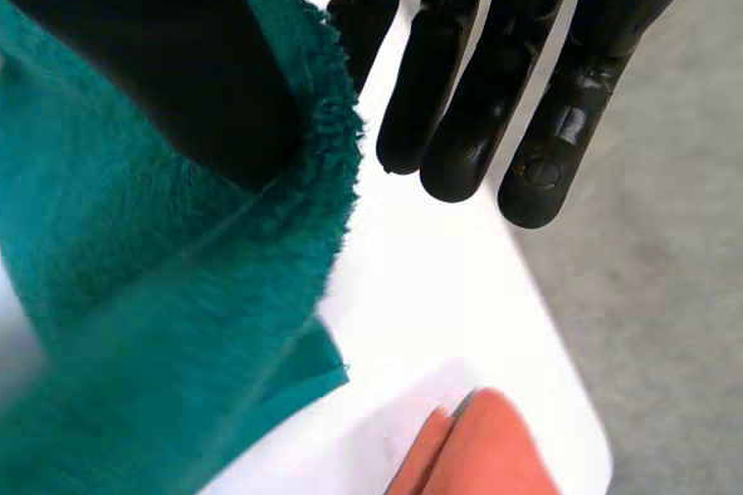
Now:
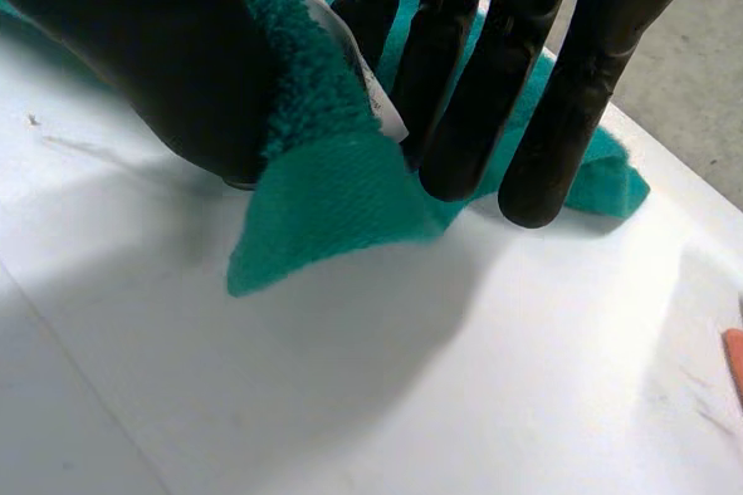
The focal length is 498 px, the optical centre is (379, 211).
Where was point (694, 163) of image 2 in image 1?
[539, 282]
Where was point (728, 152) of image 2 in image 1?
[560, 284]
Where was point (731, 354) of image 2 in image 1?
[429, 420]
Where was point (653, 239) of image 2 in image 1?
[437, 343]
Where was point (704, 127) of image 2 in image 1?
[552, 262]
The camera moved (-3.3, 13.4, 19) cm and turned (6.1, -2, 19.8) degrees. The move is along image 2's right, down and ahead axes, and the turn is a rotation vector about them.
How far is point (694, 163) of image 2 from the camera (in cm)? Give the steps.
Match in image 1: (539, 282)
Lens distortion: small
With the camera's turn undone = (539, 282) rotated by (-6.1, 2, -19.8) degrees = (585, 274)
Parallax in y = 274 - 163 = 111 px
Pixels from centre = 274 - 211 = 63 px
Depth = (focal length * move down - pixels from centre * move ahead) / parallax = (498 * 13.4 - 63 * 19) / 111 = (6673.2 - 1197) / 111 = 5476.2 / 111 = 49.3 cm
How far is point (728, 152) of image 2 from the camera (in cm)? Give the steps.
Match in image 1: (560, 284)
Lens distortion: small
With the camera's turn undone = (560, 284) rotated by (-6.1, 2, -19.8) degrees = (606, 268)
Parallax in x = 606 - 728 = -122 px
Pixels from centre = 606 - 379 = 227 px
Depth = (focal length * move right - pixels from centre * move ahead) / parallax = (498 * (-3.3) - 227 * 19) / (-122) = (-1643.4 - 4313) / (-122) = -5956.4 / (-122) = 48.8 cm
